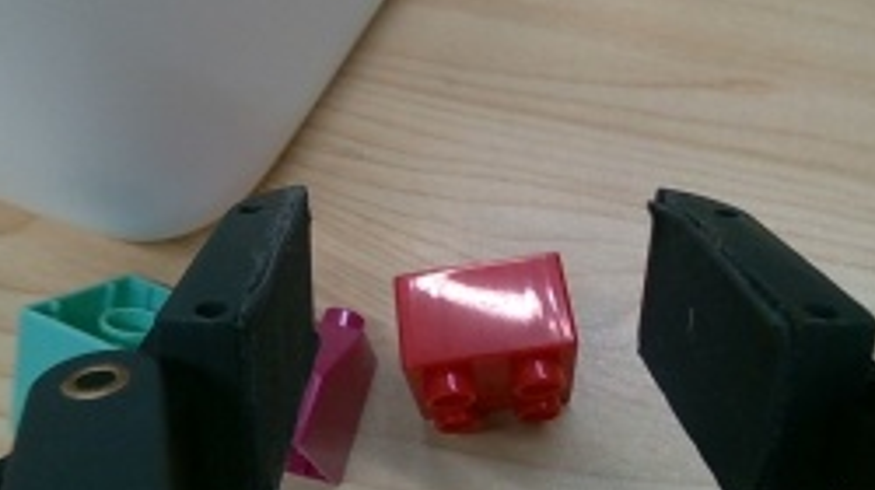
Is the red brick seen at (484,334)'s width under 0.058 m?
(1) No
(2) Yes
(2) Yes

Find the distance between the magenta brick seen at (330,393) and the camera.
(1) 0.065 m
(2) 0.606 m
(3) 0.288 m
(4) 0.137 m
(4) 0.137 m

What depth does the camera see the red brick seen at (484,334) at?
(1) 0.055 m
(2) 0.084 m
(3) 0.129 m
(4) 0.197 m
(3) 0.129 m

